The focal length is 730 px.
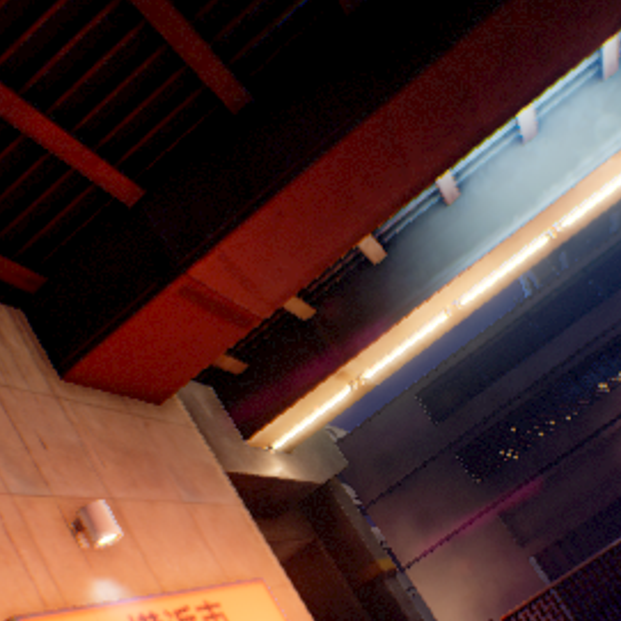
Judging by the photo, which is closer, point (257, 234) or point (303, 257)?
point (257, 234)

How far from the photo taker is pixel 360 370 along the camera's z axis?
48.9 feet

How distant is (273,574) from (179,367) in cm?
335

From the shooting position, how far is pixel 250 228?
31.0 ft

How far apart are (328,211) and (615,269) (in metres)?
22.7

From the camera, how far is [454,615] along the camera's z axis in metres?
26.9

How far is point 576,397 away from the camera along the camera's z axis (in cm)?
2844

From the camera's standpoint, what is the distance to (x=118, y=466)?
30.7 ft

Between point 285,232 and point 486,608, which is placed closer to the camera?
point 285,232

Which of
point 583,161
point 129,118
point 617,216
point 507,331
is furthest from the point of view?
point 617,216

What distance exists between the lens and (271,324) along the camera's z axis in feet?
49.4

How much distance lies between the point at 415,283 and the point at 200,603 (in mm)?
7748

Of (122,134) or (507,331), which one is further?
(507,331)

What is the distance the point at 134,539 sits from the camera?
845 centimetres

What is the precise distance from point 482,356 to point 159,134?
22.8 m

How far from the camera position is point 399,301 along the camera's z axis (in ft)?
46.5

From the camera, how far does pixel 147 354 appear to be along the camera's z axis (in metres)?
10.4

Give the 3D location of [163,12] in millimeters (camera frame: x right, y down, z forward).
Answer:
(-1399, -2891, 8445)

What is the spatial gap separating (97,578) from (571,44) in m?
8.69

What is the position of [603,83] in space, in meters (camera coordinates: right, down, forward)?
(5.38, -4.00, 13.76)

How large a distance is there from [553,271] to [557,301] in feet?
84.7

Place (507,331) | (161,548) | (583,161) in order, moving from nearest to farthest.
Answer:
(161,548) → (583,161) → (507,331)

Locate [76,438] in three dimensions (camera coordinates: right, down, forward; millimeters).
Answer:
(-2752, 1603, 9084)
